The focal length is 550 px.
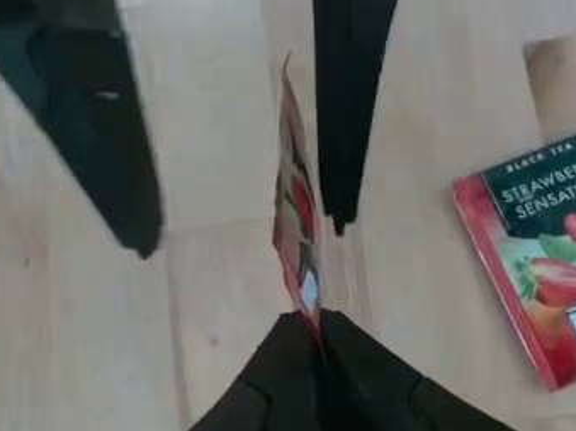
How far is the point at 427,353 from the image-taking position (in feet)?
0.62

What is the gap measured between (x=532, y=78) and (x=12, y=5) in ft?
0.59

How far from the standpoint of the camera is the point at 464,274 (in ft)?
0.64

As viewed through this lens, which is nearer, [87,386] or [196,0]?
[87,386]

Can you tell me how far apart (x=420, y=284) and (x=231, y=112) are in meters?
0.10

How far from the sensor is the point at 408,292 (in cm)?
19.4

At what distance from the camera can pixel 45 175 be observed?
8.46 inches

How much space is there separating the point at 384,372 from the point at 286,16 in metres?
0.18

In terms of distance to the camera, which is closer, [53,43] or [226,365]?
[53,43]

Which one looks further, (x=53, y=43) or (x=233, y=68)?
(x=233, y=68)

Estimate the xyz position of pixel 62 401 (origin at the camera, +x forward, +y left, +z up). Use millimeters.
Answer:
(195, 83, -68)

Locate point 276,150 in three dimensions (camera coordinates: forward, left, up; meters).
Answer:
(0.209, 0.005, 0.025)

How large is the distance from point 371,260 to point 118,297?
9.4cm

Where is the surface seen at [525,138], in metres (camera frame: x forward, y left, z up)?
(0.203, -0.085, 0.028)

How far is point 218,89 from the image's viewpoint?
217 mm

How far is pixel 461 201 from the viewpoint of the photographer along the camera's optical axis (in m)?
0.20

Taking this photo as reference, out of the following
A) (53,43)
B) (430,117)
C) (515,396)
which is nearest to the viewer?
(53,43)

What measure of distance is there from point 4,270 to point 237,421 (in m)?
0.18

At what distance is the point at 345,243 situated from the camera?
0.653 ft

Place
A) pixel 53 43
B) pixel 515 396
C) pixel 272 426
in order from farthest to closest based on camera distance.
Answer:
pixel 515 396 → pixel 53 43 → pixel 272 426

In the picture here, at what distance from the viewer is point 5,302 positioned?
20.5 cm

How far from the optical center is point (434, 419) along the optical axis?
6.3cm

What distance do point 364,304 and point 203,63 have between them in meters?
0.11
